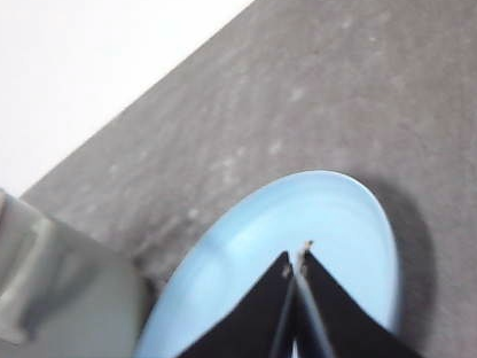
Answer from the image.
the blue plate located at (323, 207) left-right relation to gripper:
Right.
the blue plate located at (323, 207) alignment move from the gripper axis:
Right 2 cm; down 7 cm.
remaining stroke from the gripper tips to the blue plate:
18 cm.
